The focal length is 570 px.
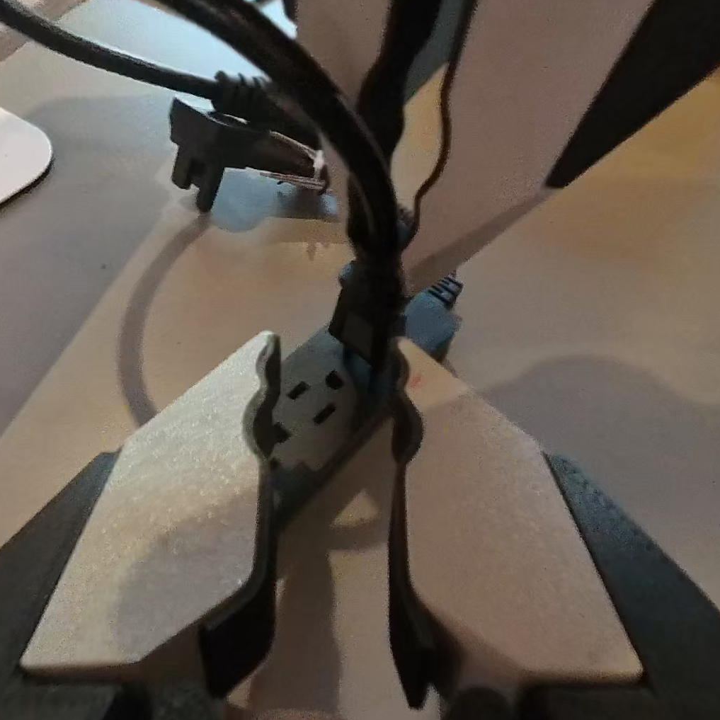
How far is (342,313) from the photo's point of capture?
0.187m

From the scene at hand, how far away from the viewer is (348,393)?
19.8 centimetres

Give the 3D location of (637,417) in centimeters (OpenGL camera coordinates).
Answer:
(11.3, -2.5, -23.8)

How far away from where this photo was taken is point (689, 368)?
0.257 meters

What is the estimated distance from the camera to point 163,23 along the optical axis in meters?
0.362

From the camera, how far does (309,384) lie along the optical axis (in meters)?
0.199

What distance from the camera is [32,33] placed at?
0.500 feet

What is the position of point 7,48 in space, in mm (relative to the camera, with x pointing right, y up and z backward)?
(-122, 106, -198)

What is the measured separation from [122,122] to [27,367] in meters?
0.156

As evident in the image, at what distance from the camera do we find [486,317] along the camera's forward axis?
25.9 cm

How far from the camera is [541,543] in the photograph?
0.078 meters

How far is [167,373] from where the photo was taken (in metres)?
0.221

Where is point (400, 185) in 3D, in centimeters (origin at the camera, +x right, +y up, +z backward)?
(1.9, 8.8, -30.1)
